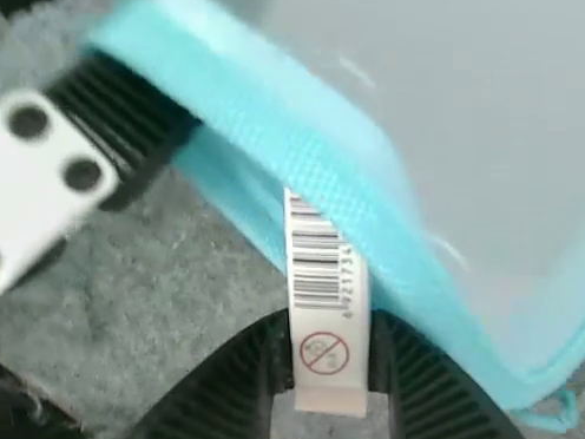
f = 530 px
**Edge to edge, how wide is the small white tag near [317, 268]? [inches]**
0.7 inches

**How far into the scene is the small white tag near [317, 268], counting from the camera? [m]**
0.115 meters

